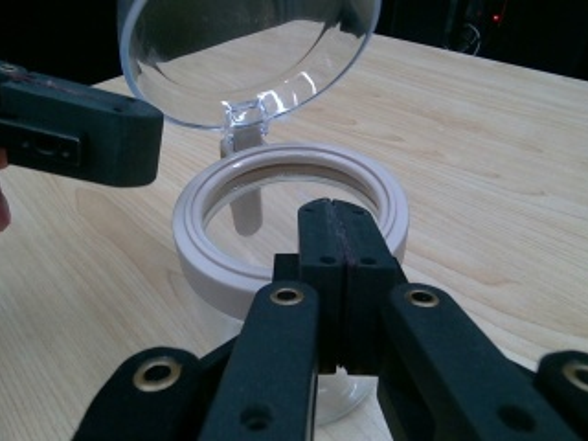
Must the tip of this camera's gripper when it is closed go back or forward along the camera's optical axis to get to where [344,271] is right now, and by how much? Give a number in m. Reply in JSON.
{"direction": "back", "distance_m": 0.030}

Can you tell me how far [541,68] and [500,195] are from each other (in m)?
1.43

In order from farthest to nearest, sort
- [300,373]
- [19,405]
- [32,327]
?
[32,327]
[19,405]
[300,373]

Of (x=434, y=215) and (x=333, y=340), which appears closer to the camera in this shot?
(x=333, y=340)

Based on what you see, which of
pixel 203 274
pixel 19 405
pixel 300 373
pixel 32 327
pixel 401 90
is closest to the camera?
pixel 300 373

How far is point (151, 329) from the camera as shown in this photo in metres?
0.21

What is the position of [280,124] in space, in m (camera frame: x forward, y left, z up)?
(0.374, 0.013, 0.090)

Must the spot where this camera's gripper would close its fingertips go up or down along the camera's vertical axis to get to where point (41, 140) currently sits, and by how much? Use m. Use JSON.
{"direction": "up", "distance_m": 0.028}

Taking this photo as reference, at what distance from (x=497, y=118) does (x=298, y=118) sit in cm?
18.4

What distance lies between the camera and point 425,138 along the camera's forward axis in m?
0.34

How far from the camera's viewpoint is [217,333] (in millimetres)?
204

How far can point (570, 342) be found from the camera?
192 mm

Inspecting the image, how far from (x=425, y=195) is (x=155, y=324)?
0.642 feet

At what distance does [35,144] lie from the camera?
0.345 feet

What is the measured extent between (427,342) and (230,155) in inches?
4.60

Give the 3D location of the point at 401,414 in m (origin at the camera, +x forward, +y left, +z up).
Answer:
(0.066, -0.018, -0.032)

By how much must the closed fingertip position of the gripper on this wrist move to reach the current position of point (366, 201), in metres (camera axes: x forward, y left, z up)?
(0.036, -0.017, 0.014)

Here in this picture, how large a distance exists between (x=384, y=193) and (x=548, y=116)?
319mm

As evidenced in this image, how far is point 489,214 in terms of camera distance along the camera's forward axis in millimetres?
266

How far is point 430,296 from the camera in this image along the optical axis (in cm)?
7.3

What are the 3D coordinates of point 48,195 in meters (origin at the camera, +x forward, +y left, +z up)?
(0.302, 0.186, 0.019)

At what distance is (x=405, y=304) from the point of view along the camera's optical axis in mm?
70

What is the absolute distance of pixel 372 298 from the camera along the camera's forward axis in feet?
0.26

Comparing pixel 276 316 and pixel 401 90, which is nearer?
pixel 276 316

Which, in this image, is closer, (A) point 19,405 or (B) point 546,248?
(A) point 19,405

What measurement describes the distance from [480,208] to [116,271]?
23.9cm

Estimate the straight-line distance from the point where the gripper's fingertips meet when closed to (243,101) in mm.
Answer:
83
